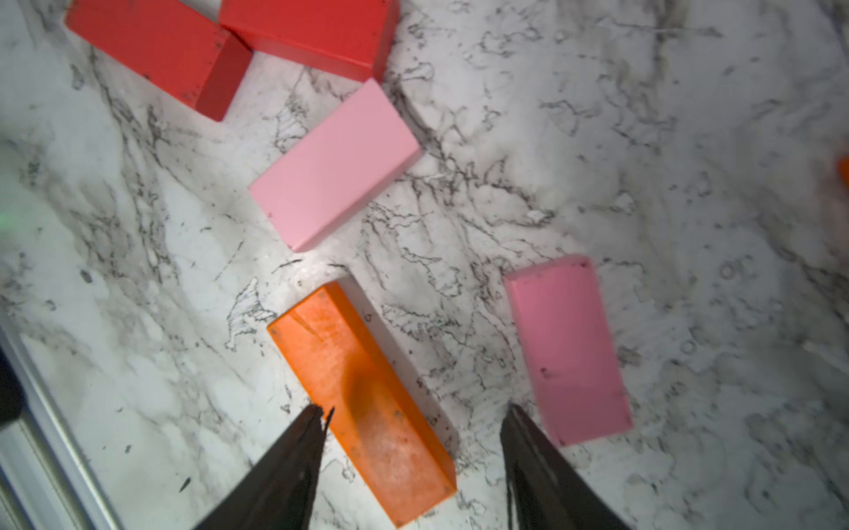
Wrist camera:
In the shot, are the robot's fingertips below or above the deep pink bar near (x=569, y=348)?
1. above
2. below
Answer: 2
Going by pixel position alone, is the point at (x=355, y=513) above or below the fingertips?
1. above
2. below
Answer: 2
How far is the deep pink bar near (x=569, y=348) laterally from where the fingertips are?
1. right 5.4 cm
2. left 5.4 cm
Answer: 1
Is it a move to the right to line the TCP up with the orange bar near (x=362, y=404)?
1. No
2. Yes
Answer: 1
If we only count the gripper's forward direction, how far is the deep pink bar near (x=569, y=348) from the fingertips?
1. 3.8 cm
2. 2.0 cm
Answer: 2
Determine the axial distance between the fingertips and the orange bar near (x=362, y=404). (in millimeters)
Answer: 16 mm
